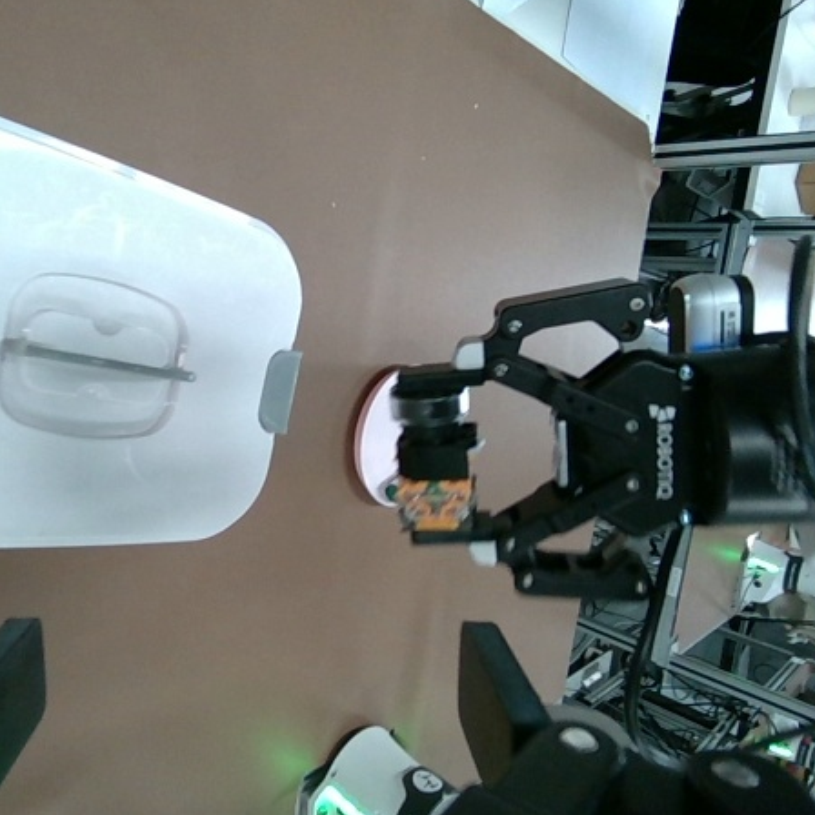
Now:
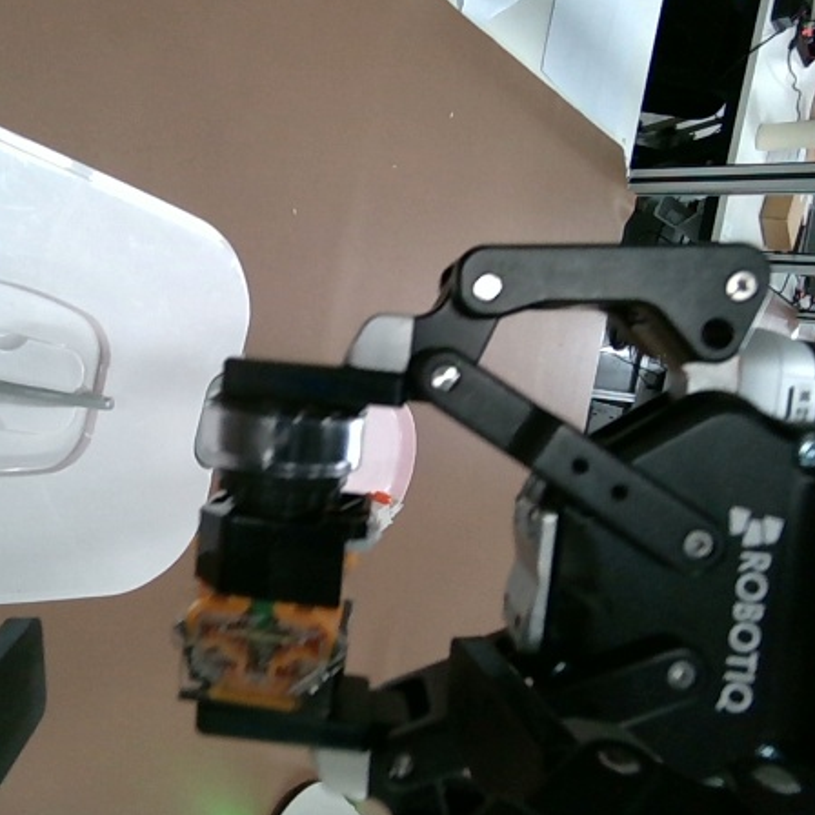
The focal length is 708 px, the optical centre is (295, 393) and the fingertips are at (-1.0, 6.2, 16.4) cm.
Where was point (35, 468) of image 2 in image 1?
[134, 432]
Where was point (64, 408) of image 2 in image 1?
[154, 381]
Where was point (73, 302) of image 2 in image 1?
[158, 295]
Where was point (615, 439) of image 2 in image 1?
[589, 381]
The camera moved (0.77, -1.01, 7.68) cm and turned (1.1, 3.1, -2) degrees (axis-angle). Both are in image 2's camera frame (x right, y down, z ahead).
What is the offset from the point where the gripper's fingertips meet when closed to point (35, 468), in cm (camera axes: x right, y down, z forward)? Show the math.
In image 1: (134, 432)
Lens distortion: small
Corrected for the turn = (134, 432) rotated by (-1.1, -3.1, 2) degrees = (91, 440)
Disparity in x = 91 - 35 = 56 px
Pixels from centre = 91 - 295 = -204 px
Depth = (focal length · move right - pixels from centre · move ahead) / disparity = (708 · 0.77 - (-204) · 7.68) / 56 = (545.16 - (-1566.72)) / 56 = 2111.88 / 56 = 37.7 cm
Right of the camera = (x - centre x) · depth / focal length = (35 - 295) · 37.7 / 708 = -13.8 cm
Down from the camera = (y - centre y) · depth / focal length = (468 - 393) · 37.7 / 708 = 4.0 cm
From the fingertips = (right, down, depth) - fingertips = (-13.8, 4.0, 37.7) - (-1.0, 6.2, 16.4) = (-12.8, -2.2, 21.3) cm
Is that point where the fingertips would close? no
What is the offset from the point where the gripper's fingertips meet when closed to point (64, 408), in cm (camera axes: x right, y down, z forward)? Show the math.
In image 1: (154, 381)
Lens distortion: small
Corrected for the turn = (154, 381) rotated by (-1.1, -3.1, 2) degrees = (114, 389)
Disparity in x = 114 - 64 = 50 px
Pixels from centre = 114 - 295 = -181 px
Depth = (focal length · move right - pixels from centre · move ahead) / disparity = (708 · 0.77 - (-181) · 7.68) / 50 = (545.16 - (-1390.08)) / 50 = 1935.24 / 50 = 38.7 cm
Right of the camera = (x - centre x) · depth / focal length = (64 - 295) · 38.7 / 708 = -12.6 cm
Down from the camera = (y - centre y) · depth / focal length = (408 - 393) · 38.7 / 708 = 0.8 cm
From the fingertips = (right, down, depth) - fingertips = (-12.6, 0.8, 38.7) - (-1.0, 6.2, 16.4) = (-11.6, -5.4, 22.3) cm
Is that point where the fingertips would close? no
